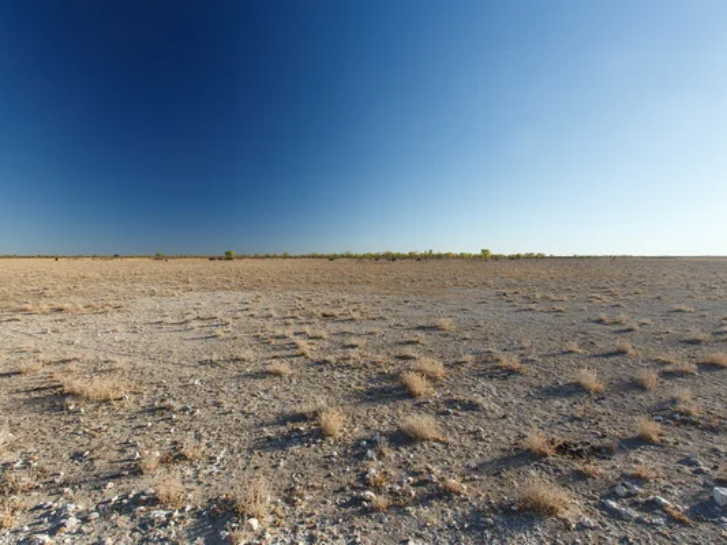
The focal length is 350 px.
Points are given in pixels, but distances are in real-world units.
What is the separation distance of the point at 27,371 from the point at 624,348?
14417 mm

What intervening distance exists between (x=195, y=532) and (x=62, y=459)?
254 cm

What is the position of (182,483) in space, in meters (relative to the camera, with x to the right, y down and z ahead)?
(-2.02, 2.36, 4.03)

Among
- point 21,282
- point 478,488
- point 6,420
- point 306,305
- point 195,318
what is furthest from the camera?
point 21,282

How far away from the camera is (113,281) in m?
31.9

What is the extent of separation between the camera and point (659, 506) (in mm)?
3504

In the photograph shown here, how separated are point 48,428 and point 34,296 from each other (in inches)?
849

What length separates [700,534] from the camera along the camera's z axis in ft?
10.3

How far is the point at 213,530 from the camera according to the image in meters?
3.31

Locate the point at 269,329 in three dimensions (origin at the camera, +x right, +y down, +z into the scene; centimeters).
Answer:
(-335, 205, 1282)

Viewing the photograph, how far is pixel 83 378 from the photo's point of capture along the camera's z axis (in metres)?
7.62

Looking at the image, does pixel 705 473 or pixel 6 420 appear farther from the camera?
pixel 6 420

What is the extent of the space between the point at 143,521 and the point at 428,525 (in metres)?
2.71

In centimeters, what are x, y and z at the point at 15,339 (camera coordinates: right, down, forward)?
(-1032, 203, 1095)

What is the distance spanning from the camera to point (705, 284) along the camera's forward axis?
2758 cm

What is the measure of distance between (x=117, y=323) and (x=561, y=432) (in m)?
14.9

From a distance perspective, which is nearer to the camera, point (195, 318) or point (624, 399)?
point (624, 399)

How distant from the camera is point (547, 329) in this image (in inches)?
490

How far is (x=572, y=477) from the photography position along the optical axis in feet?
13.3

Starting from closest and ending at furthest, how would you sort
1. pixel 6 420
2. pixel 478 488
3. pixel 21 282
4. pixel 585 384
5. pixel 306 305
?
pixel 478 488 → pixel 6 420 → pixel 585 384 → pixel 306 305 → pixel 21 282

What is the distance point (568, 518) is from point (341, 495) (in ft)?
7.48

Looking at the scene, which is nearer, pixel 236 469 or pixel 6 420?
pixel 236 469

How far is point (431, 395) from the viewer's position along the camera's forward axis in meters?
6.68
